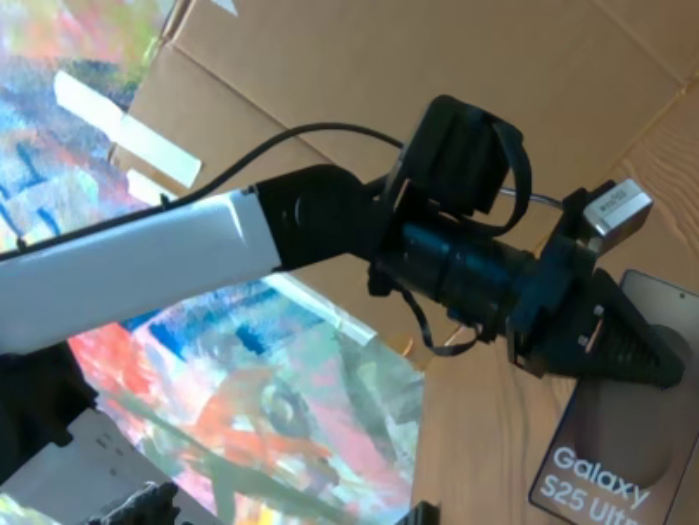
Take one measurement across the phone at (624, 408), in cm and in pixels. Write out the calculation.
True size ~ 7.2 cm
Endpoints: (577, 389), (698, 438)
Apparent size = sqrt((698 - 577)**2 + (438 - 389)**2) = 131 px
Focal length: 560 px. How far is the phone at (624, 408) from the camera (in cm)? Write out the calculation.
Distance = focal length * true size / apparent size = 560 * 7.2 / 131 = 30.8 cm
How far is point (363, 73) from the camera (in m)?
0.748
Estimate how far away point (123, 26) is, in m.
0.795
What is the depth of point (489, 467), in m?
0.594
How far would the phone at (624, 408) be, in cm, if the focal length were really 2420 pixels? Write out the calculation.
Distance = focal length * true size / apparent size = 2420 * 7.2 / 131 = 133.0 cm
